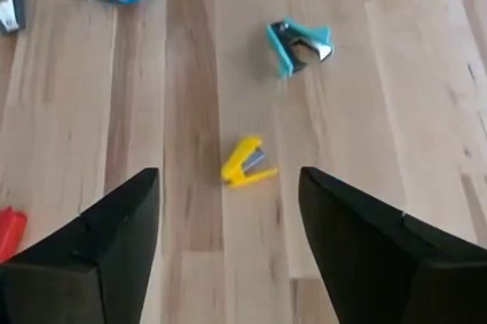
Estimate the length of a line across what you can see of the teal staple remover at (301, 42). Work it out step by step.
True size ≈ 4.5 cm
Edge pixels: (276, 51), (330, 34)
Size in pixels = sqrt((330 - 276)^2 + (51 - 34)^2) = 57 px
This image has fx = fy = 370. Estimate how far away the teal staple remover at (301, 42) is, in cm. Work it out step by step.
Depth = focal length * true size / size in pixels = 370 * 4.5 / 57 = 29.2 cm
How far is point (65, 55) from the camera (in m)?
0.32
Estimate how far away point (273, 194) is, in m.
0.28
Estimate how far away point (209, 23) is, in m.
0.33
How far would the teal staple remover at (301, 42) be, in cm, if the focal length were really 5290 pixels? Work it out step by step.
Depth = focal length * true size / size in pixels = 5290 * 4.5 / 57 = 417.6 cm
